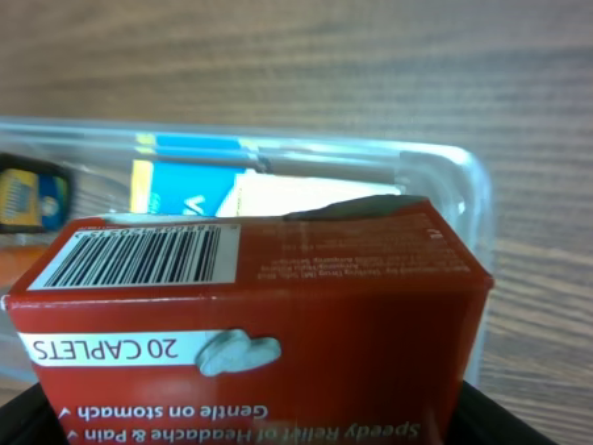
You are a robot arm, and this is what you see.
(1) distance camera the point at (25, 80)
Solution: Roughly 0.315 metres.
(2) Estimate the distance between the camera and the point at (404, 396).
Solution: I'd say 0.064 metres.
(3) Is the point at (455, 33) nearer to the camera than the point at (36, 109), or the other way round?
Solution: Should be the point at (455, 33).
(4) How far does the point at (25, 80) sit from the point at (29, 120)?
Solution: It comes to 0.032 metres.
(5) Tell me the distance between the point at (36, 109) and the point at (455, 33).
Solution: Best guess: 0.305 metres.
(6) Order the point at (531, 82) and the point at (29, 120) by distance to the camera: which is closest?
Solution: The point at (531, 82) is in front.
